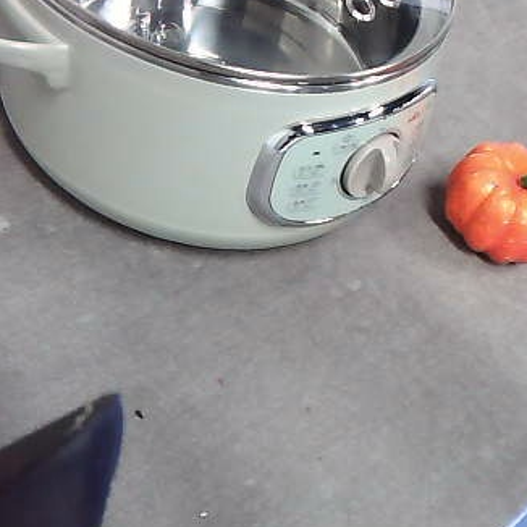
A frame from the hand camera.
direct distance the knob @ (x=377, y=167)–the orange pumpkin @ (x=510, y=199):
4 inches
